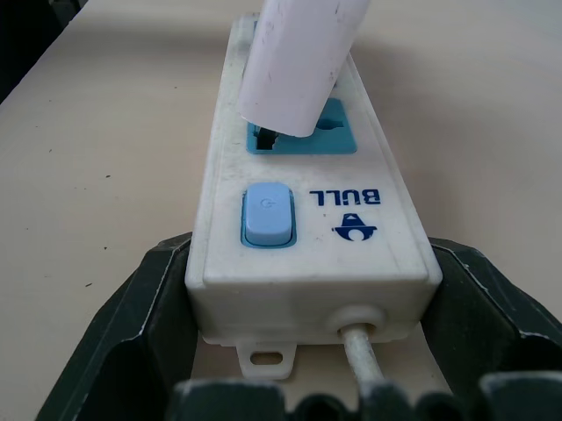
> Q: distance between the spot at pixel <112, 266> and the spot at pixel <392, 196> (cm)?
8.4 centimeters
> Give me the depth of the spot at pixel <174, 287>. [cm]
6.9 centimeters
> Please tell me the depth of the spot at pixel <392, 196> as seen from the camera. [cm]
8.7 centimeters
> How far is the spot at pixel <322, 188> from me, looking through this camera (cm)?
8.9 centimeters
> what is distance between the spot at pixel <322, 188> and the spot at pixel <234, 69>
[cm]
7.9 centimeters
> I want to know how far the spot at pixel <234, 69> is from the camera. [cm]
14.1 centimeters
> Which sits in front relative to the camera, the spot at pixel <379, 276> or the spot at pixel <72, 200>?
the spot at pixel <379, 276>
> What's the range from the camera to the spot at pixel <112, 266> (cm)?
10.7 centimeters
